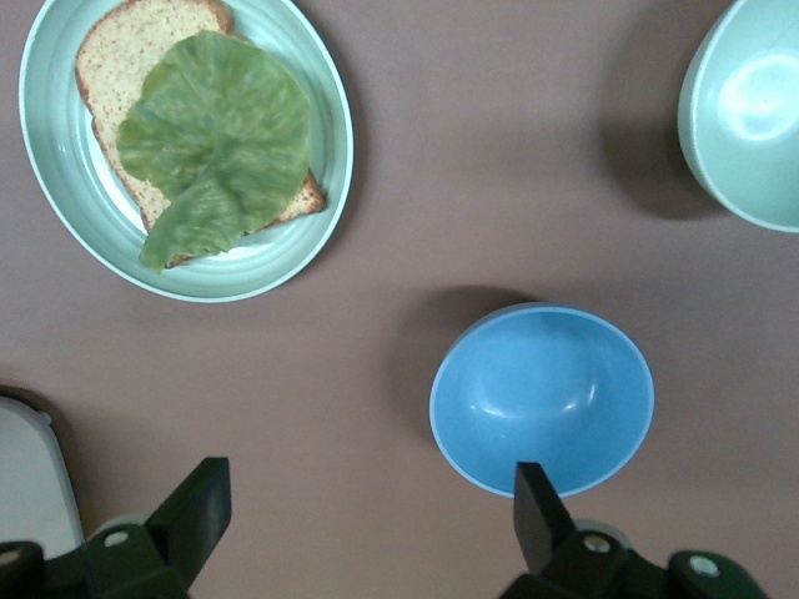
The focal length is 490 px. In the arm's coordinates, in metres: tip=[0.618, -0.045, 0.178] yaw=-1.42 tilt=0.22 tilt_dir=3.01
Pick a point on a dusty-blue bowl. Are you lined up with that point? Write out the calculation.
Dusty-blue bowl: at (541, 397)
Spot straight below the gripper: (404, 315)
Gap right in the picture: about 0.095 m
Gap up in the picture: about -0.059 m
Picture right, in the arm's axes = (cos(yaw), sin(yaw)) = (cos(-1.42), sin(-1.42)) = (0.150, -0.989)
Picture up, in the arm's axes = (-sin(yaw), cos(yaw)) = (0.989, 0.150)
Move = gap right * picture right + gap up * picture up = 0.095 * (0.150, -0.989) + (-0.059) * (0.989, 0.150) = (-0.044, -0.103) m
Target = tip + move = (0.618, -0.045) + (-0.044, -0.103) = (0.574, -0.148) m
Length of the move = sqrt((-0.044)^2 + (-0.103)^2) = 0.112 m
Lined up (within 0.02 m)? 0.112 >= 0.02, so no
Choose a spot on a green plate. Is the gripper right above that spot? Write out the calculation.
Green plate: at (38, 150)
Spot straight below the gripper: (404, 315)
Gap right in the picture: about -0.219 m
Gap up in the picture: about 0.115 m
Picture right, in the arm's axes = (cos(yaw), sin(yaw)) = (cos(-1.42), sin(-1.42)) = (0.150, -0.989)
Picture up, in the arm's axes = (-sin(yaw), cos(yaw)) = (0.989, 0.150)
Move = gap right * picture right + gap up * picture up = -0.219 * (0.150, -0.989) + 0.115 * (0.989, 0.150) = (0.081, 0.234) m
Target = tip + move = (0.618, -0.045) + (0.081, 0.234) = (0.699, 0.189) m
Length of the move = sqrt(0.081^2 + 0.234^2) = 0.248 m
Lined up (within 0.02 m)? 0.248 >= 0.02, so no
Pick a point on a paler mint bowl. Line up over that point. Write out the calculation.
Paler mint bowl: at (749, 112)
Spot straight below the gripper: (404, 315)
Gap right in the picture: about 0.201 m
Gap up in the picture: about 0.126 m
Picture right, in the arm's axes = (cos(yaw), sin(yaw)) = (cos(-1.42), sin(-1.42)) = (0.150, -0.989)
Picture up, in the arm's axes = (-sin(yaw), cos(yaw)) = (0.989, 0.150)
Move = gap right * picture right + gap up * picture up = 0.201 * (0.150, -0.989) + 0.126 * (0.989, 0.150) = (0.155, -0.180) m
Target = tip + move = (0.618, -0.045) + (0.155, -0.180) = (0.773, -0.225) m
Length of the move = sqrt(0.155^2 + (-0.180)^2) = 0.238 m
Already lined up (within 0.02 m)? 0.238 >= 0.02, so no
